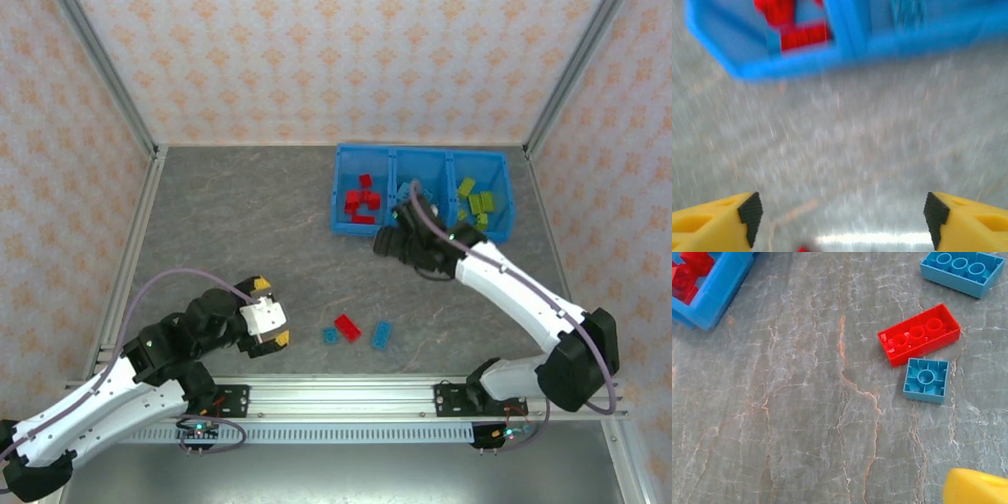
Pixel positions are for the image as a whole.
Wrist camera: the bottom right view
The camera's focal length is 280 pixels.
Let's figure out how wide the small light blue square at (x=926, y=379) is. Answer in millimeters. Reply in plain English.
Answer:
It measures about 31 mm.
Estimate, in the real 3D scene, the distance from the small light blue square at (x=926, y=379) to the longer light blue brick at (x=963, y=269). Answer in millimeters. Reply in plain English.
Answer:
It comes to 112 mm.
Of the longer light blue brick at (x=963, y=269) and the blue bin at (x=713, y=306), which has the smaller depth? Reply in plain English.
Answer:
That's the longer light blue brick.
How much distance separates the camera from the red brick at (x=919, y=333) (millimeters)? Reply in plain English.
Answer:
The camera is 255 mm from the red brick at (x=919, y=333).
